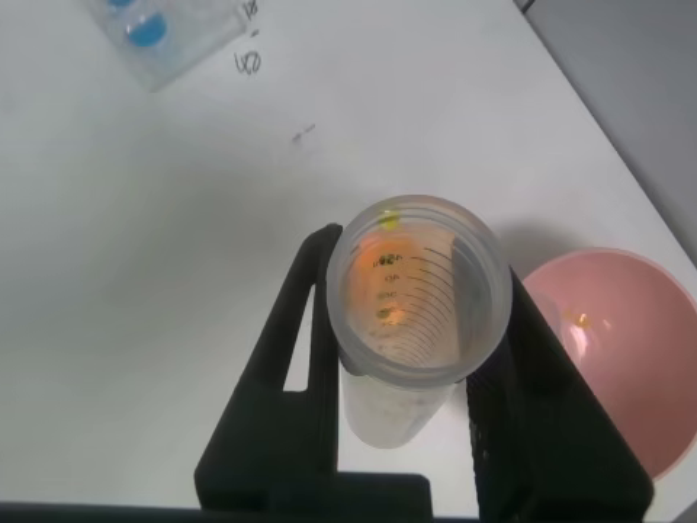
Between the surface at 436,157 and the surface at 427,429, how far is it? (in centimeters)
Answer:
19.8
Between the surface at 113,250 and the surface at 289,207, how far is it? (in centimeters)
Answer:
12.3
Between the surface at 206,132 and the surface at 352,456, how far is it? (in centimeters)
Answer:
24.9
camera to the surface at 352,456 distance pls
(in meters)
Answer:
0.332
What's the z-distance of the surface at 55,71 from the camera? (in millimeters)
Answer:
324
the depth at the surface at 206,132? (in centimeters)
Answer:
33.2
